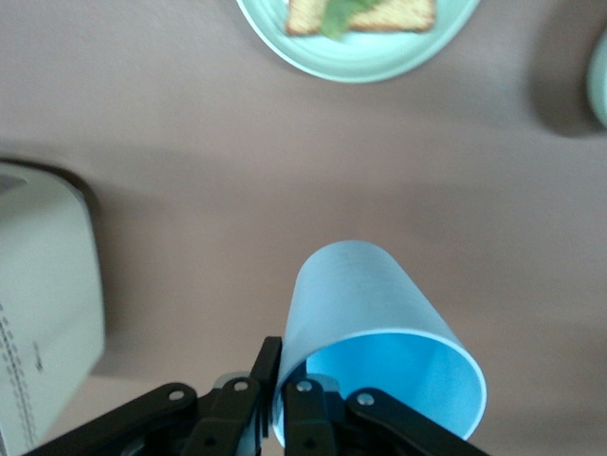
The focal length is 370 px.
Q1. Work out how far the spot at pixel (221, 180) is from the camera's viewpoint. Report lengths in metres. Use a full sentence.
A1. Measured from the camera, the spot at pixel (221, 180) is 0.365 metres away.

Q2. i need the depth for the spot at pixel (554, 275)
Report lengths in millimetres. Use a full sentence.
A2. From where the picture was taken, the spot at pixel (554, 275) is about 408 millimetres away.

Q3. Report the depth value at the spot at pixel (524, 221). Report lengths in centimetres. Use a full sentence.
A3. The camera sees the spot at pixel (524, 221) at a depth of 37.9 centimetres.

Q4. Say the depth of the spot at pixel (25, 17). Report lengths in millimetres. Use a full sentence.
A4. The spot at pixel (25, 17) has a depth from the camera of 305 millimetres.

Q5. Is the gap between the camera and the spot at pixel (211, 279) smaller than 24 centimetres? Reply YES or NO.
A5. NO

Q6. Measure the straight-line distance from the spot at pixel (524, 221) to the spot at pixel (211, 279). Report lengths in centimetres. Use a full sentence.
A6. Between the spot at pixel (524, 221) and the spot at pixel (211, 279), the distance is 34.2 centimetres.

